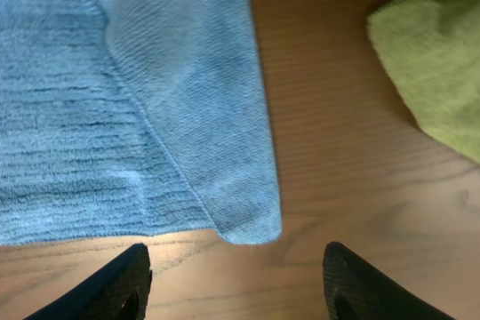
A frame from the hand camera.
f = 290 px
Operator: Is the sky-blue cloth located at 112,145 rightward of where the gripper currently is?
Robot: no
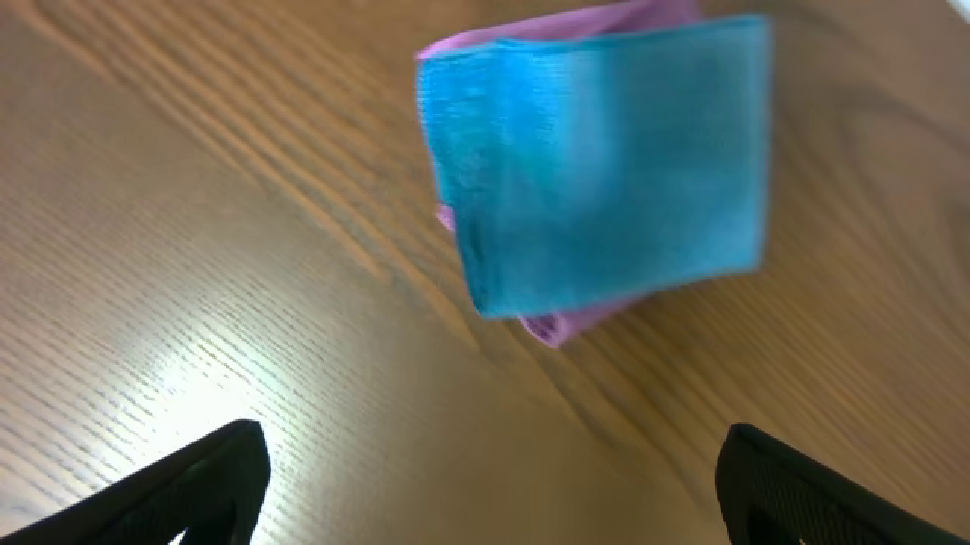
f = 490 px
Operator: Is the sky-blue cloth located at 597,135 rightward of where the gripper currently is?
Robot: yes
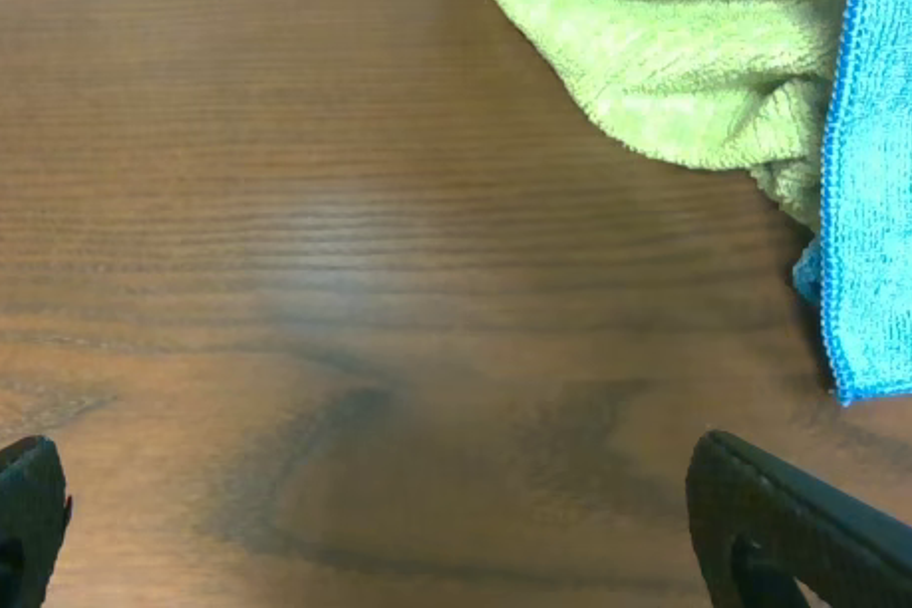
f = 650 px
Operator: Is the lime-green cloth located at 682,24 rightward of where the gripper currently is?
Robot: yes
